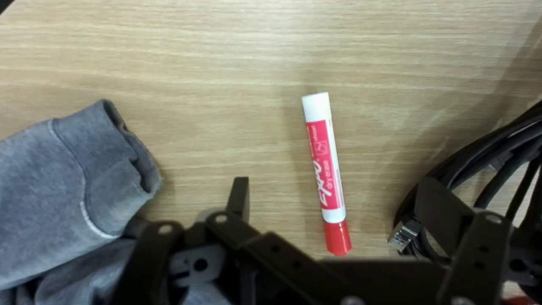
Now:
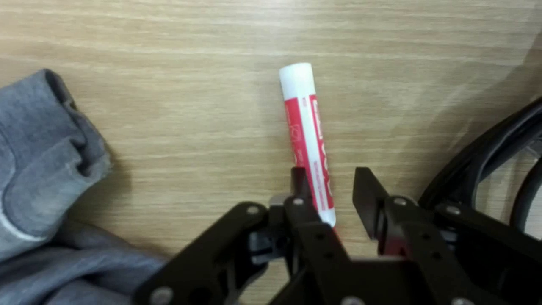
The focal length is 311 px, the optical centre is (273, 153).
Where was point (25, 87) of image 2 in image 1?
[89, 116]
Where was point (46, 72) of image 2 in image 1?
[103, 102]
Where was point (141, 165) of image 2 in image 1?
[181, 174]
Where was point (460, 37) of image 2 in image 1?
[443, 70]
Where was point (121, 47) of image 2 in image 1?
[161, 78]
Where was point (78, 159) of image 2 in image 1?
[138, 176]
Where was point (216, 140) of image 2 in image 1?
[241, 154]
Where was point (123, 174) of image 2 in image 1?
[167, 180]
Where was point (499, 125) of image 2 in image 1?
[467, 147]
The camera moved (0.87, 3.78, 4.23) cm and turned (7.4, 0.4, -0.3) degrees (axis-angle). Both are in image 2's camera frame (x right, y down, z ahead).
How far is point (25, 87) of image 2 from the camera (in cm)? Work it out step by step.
Match in image 1: (89, 116)
Lens distortion: small
With the camera's turn undone = (89, 116) rotated by (-7.4, -0.4, 0.3) degrees = (87, 155)
Parallax in y = 155 − 87 = 68 px
Pixels from centre = 155 − 153 = 2 px
Depth = (focal length × move down − pixels from centre × move ahead) ÷ parallax = (311 × 3.78 − 2 × 4.23) ÷ 68 = (1175.58 − 8.46) ÷ 68 = 1167.12 ÷ 68 = 17.2 cm
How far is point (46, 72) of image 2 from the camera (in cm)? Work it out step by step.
Match in image 1: (103, 102)
Lens distortion: small
With the camera's turn undone = (103, 102) rotated by (-7.4, -0.4, 0.3) degrees = (103, 142)
Parallax in y = 142 − 72 = 70 px
Pixels from centre = 142 − 153 = -11 px
Depth = (focal length × move down − pixels from centre × move ahead) ÷ parallax = (311 × 3.78 − (-11) × 4.23) ÷ 70 = (1175.58 − (-46.53)) ÷ 70 = 1222.11 ÷ 70 = 17.5 cm
